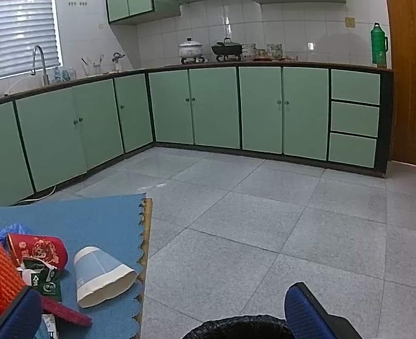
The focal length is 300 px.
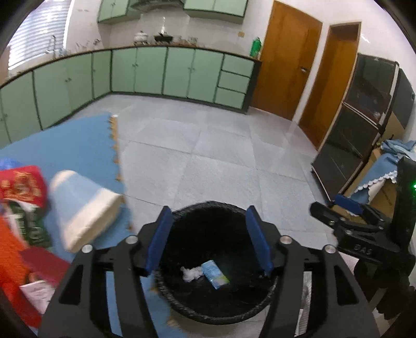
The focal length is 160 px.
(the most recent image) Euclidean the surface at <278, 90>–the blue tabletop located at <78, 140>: 2.67 m.
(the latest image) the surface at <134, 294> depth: 0.04 m.
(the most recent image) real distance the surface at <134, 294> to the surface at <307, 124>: 2.88 m.
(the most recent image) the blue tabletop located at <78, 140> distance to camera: 0.23 m.
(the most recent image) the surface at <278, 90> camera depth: 2.17 m.
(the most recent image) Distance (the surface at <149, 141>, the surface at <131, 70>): 1.49 m.
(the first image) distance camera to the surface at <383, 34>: 1.81 m.
